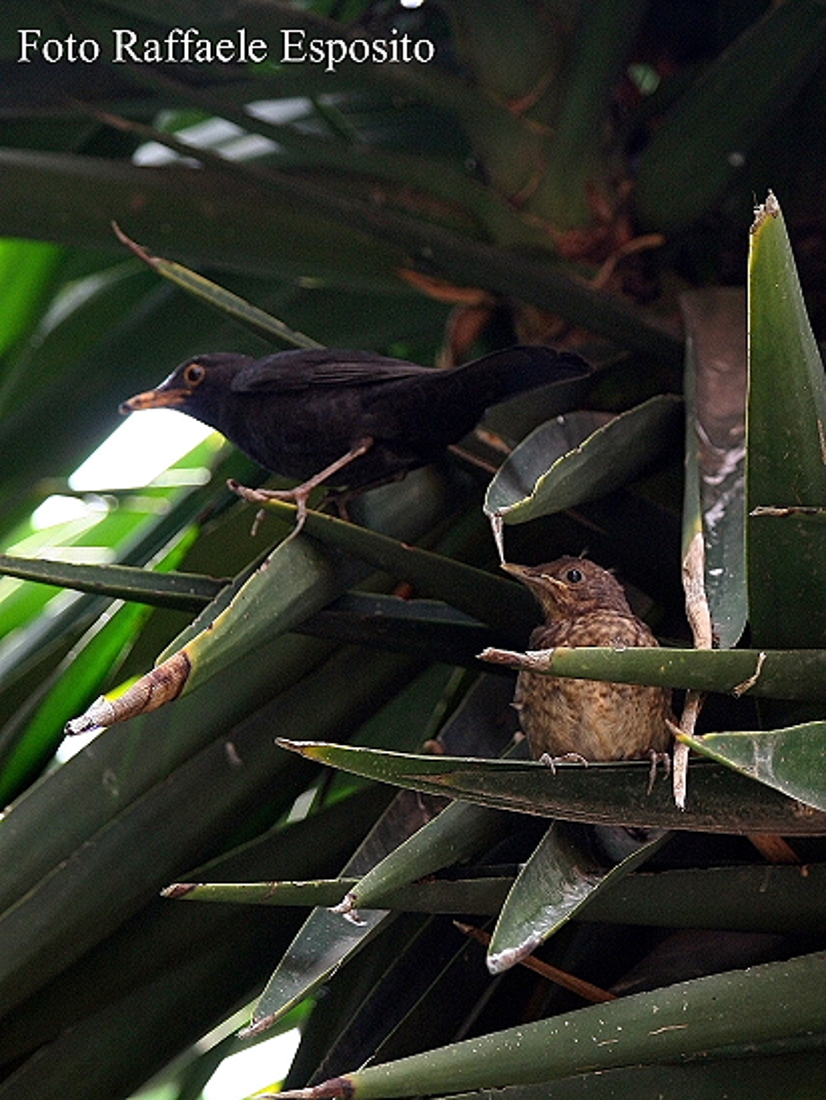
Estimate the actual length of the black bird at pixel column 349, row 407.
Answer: 233 mm.
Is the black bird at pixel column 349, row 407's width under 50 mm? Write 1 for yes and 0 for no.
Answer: 0
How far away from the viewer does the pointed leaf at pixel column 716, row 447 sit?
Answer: 1053 mm.
